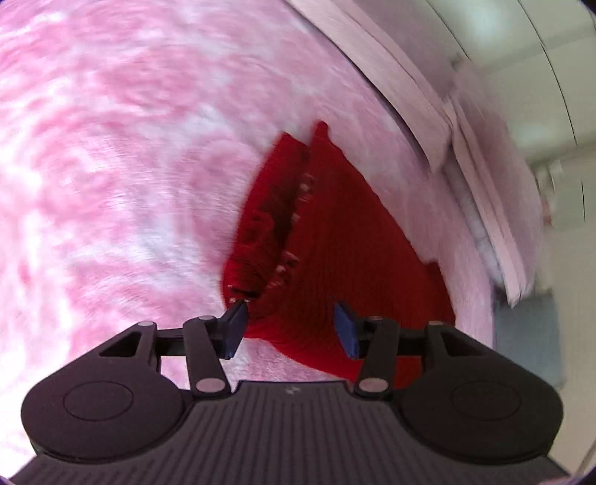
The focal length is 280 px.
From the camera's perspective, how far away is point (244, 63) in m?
0.27

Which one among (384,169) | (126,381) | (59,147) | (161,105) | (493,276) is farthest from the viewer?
(493,276)

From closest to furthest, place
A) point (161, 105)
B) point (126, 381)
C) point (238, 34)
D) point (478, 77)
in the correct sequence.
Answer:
point (126, 381), point (161, 105), point (238, 34), point (478, 77)

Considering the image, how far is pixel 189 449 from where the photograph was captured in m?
0.04

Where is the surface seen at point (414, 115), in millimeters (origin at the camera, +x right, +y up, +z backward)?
(240, 258, -483)

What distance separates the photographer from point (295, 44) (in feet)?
1.13

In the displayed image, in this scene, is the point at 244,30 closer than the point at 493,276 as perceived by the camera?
Yes

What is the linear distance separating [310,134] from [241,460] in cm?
31.6

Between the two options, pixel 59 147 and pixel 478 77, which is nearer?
pixel 59 147

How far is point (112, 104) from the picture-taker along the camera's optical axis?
0.526 ft

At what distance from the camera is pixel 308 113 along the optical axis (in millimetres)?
316

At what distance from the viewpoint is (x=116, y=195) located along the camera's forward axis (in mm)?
154

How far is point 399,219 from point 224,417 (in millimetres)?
404

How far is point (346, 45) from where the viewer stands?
0.41m

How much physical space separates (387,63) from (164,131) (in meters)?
0.44

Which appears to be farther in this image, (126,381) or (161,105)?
(161,105)

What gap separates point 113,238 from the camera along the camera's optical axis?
5.81 inches

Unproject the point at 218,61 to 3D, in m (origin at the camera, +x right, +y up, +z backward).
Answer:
(-0.078, 0.192, -0.243)

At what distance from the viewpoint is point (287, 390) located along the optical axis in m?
0.06

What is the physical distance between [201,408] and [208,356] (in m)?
0.02

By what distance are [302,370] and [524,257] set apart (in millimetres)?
870

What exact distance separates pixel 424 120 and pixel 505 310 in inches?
29.45

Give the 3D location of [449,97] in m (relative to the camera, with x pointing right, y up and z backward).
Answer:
(0.325, 0.308, -0.464)
